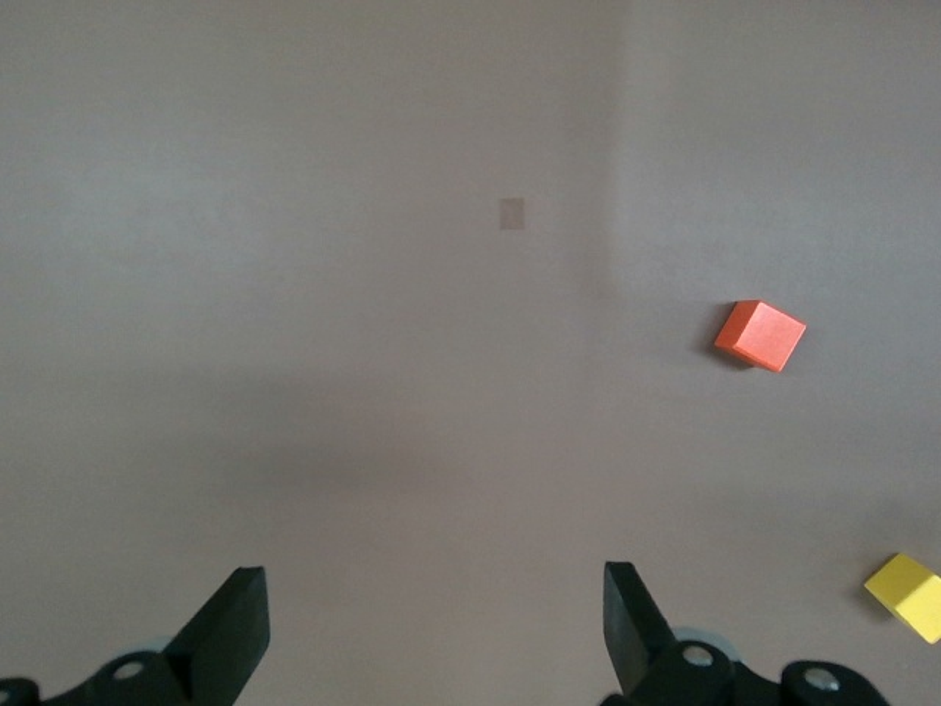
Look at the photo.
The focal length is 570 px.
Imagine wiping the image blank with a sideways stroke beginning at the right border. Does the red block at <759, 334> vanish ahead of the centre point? Yes.
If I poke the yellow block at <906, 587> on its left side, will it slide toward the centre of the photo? No.
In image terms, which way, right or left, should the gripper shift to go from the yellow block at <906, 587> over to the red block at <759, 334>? Left.
